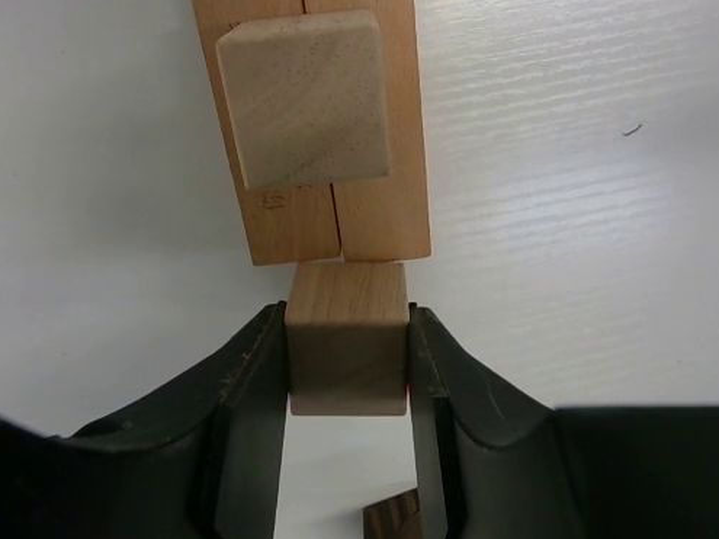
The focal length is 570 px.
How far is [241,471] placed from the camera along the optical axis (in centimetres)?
9.2

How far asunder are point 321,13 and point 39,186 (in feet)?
0.317

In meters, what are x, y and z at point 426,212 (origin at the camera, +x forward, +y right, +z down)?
(0.153, 0.018, -0.015)

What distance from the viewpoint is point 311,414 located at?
0.146 metres

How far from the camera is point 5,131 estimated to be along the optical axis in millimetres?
153

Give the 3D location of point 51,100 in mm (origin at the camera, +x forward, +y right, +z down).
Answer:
(149, -81, -44)

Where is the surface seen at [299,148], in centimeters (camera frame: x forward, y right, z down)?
(11.3, -1.2, -2.4)

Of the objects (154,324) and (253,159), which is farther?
(154,324)

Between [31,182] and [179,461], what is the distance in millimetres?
128

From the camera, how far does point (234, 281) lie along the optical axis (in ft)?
0.581

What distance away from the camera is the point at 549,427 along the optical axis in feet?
0.131

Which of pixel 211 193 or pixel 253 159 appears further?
pixel 211 193

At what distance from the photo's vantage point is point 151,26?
0.140 meters

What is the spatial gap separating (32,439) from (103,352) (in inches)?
6.31

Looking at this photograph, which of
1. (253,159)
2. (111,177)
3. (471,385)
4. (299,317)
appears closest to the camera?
(471,385)

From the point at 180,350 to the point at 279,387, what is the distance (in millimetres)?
77

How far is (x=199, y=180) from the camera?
0.527 feet

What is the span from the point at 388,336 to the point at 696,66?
109 millimetres

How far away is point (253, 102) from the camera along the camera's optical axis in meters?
0.108

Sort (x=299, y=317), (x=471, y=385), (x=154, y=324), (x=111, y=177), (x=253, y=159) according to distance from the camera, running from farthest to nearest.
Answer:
(x=154, y=324), (x=111, y=177), (x=299, y=317), (x=253, y=159), (x=471, y=385)

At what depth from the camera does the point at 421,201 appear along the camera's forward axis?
151 millimetres

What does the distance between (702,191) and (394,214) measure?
3.68 inches

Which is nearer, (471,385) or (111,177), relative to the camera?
(471,385)
